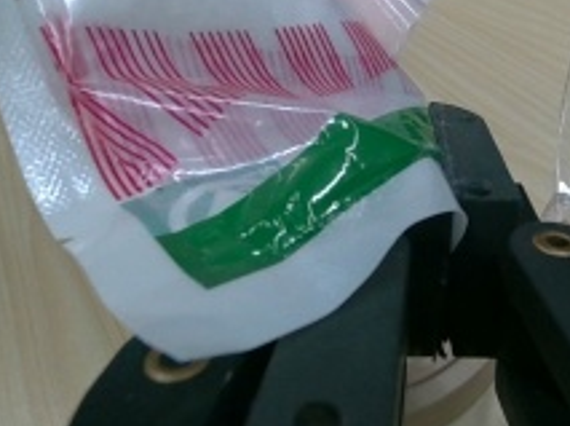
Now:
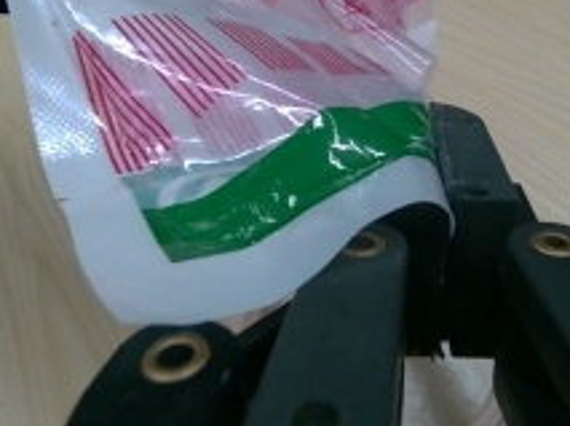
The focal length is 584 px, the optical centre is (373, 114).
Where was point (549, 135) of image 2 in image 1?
[552, 73]
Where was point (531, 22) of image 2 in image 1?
out of view
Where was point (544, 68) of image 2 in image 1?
[549, 7]
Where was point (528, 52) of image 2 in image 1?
out of view
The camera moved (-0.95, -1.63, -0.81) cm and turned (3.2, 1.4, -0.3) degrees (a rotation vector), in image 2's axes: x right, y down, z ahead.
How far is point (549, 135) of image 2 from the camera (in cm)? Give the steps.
Same point in image 1: (552, 73)
Lens distortion: small
Without the rotation = (552, 73) rotated by (-3.2, -1.4, 0.3) degrees = (536, 107)
Parallax in y = 107 - 135 = -28 px
Pixels from centre = 107 - 114 = -7 px
Depth = (focal length · move down - pixels from centre · move ahead) / parallax = (584 · (-1.63) - (-7) · (-0.81)) / (-28) = (-951.92 - 5.67) / (-28) = -957.59 / (-28) = 34.2 cm
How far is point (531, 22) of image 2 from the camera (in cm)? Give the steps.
Same point in image 1: out of view, so can't triangulate
Depth by eye ≈ 43.8 cm
